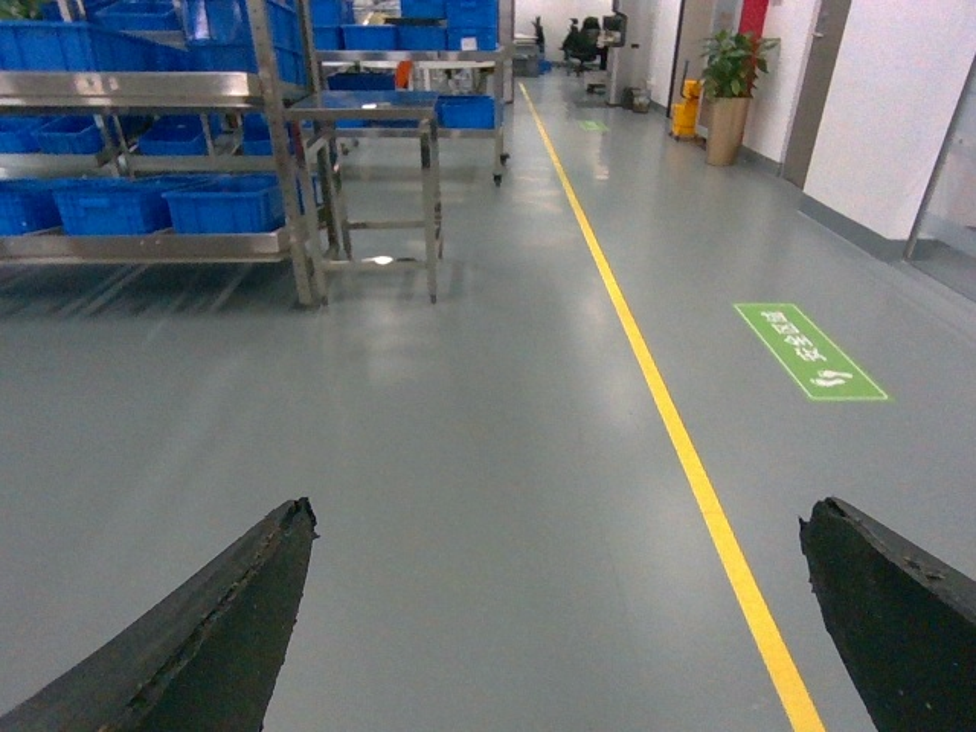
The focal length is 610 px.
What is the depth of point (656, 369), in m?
2.150
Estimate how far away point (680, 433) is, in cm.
181.6
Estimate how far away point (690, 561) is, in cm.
138.8
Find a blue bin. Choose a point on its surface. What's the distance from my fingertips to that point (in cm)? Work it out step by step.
Where the fingertips would meet: pixel (552, 517), depth ≈ 10.1 cm
Blue bin: pixel (235, 205), depth ≈ 224.4 cm
Forward = object depth − fingertip depth = 224.4 − 10.1 = 214.3 cm
Right of the fingertips ≈ -97.5 cm
Down from the fingertips ≈ -66.3 cm
Distance = √(forward² + right² + down²) = √(214.3² + (-97.5)² + (-66.3)²) = 244.6 cm
